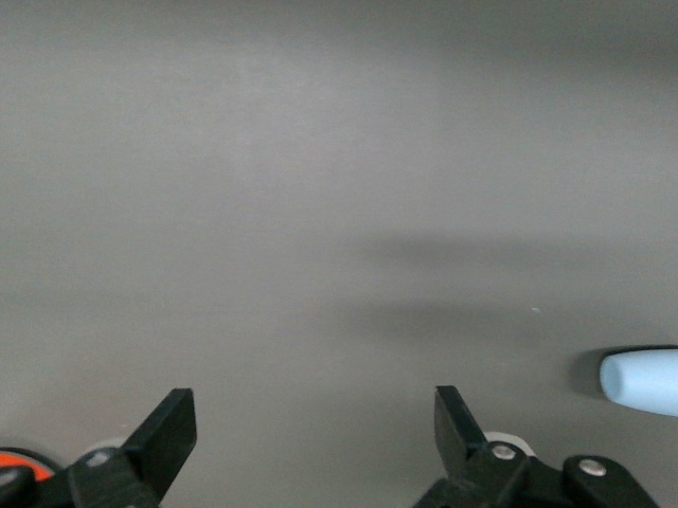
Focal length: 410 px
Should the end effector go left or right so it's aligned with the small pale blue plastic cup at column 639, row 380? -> Looks like right.
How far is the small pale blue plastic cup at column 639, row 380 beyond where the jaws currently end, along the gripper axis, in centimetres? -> Approximately 27.5 centimetres.
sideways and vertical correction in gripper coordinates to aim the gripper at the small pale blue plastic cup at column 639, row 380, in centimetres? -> It's 33.5 centimetres right and 9.6 centimetres down in the gripper's frame.
